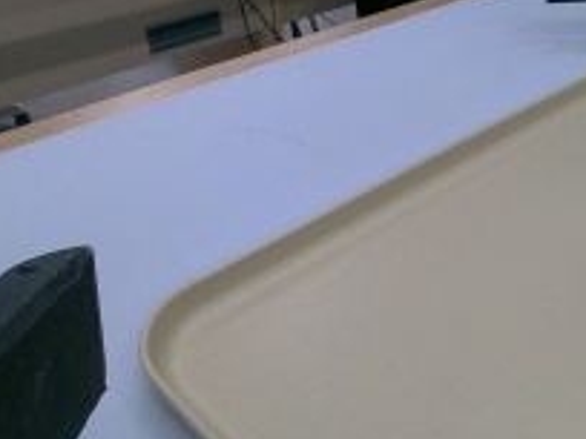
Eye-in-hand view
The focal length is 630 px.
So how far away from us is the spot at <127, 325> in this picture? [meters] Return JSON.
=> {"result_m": 0.24}
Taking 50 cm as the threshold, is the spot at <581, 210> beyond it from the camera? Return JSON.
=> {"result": false}
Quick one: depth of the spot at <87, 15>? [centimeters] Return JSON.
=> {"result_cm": 138}
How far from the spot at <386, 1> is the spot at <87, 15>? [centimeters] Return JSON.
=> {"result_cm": 66}
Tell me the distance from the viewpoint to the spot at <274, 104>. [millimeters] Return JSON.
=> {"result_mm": 424}
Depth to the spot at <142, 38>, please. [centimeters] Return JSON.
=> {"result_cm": 147}
